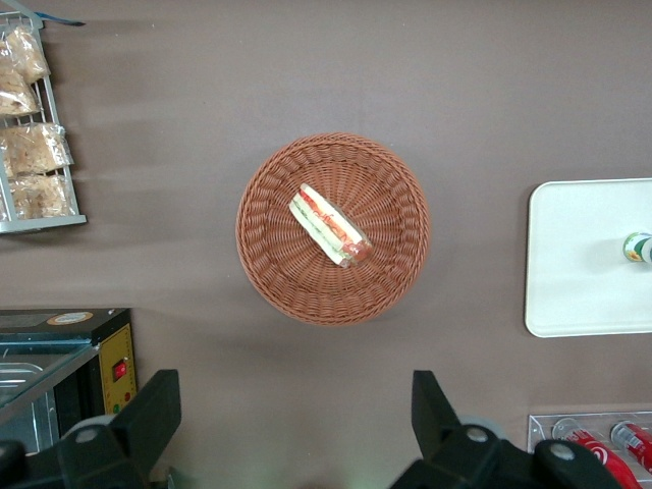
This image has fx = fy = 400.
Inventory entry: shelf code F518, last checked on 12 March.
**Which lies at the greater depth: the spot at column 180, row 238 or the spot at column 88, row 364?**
The spot at column 180, row 238

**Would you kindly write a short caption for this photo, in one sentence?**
A wrapped food item rests in a round wicker basket on a grey surface.

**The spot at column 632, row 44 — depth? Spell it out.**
Five hundred eighty-nine millimetres

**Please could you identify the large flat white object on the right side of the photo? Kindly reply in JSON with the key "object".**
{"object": "tray"}

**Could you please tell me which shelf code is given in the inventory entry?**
Shelf code F518

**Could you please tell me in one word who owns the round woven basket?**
Unknown

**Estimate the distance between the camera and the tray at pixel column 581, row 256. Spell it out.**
Six hundred thirty-five millimetres

